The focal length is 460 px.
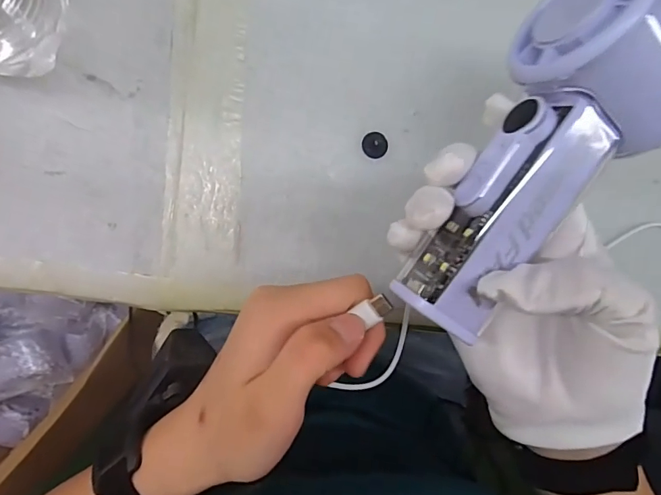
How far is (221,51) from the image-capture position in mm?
255

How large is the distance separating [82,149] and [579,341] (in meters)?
0.256

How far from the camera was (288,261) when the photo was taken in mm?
266

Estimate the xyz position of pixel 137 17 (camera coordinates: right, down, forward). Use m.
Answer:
(-0.104, -0.125, 0.248)

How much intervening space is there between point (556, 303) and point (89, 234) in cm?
23.0

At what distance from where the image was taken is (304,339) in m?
0.167

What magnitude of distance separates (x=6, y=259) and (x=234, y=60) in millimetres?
162

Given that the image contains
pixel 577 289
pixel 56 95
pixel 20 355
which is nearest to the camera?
pixel 577 289

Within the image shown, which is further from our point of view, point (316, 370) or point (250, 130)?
point (250, 130)

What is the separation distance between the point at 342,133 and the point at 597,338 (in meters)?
0.166

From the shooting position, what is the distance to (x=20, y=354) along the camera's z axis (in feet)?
2.131

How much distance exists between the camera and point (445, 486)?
24.2 cm

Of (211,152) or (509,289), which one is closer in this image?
(509,289)

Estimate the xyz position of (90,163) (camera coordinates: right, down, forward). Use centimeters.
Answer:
(-13.0, -4.6, 24.8)

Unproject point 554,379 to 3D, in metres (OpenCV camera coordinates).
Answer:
(0.091, 0.054, 0.187)

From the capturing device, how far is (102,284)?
9.93 inches

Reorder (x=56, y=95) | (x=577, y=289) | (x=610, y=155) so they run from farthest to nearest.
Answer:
(x=56, y=95), (x=610, y=155), (x=577, y=289)

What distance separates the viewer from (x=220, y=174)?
0.257m

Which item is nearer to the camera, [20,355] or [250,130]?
[250,130]

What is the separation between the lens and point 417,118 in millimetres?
273

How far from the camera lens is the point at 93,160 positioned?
0.249m

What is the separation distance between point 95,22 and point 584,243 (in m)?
0.265

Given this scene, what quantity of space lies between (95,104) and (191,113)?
0.167ft
